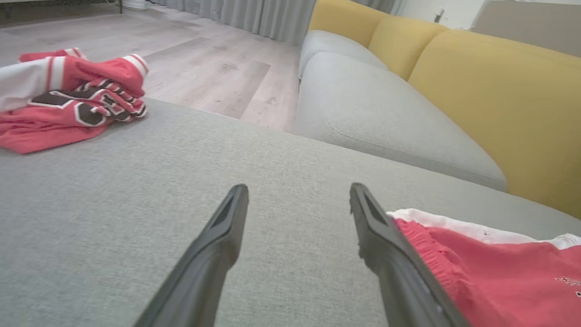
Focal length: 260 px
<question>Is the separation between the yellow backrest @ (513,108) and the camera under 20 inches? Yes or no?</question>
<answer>No.</answer>
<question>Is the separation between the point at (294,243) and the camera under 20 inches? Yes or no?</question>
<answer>Yes.</answer>
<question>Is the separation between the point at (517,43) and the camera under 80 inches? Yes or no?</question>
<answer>Yes.</answer>
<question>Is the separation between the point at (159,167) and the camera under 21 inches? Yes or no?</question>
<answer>Yes.</answer>
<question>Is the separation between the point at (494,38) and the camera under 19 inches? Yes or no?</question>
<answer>No.</answer>
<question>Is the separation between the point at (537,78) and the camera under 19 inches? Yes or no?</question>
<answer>No.</answer>
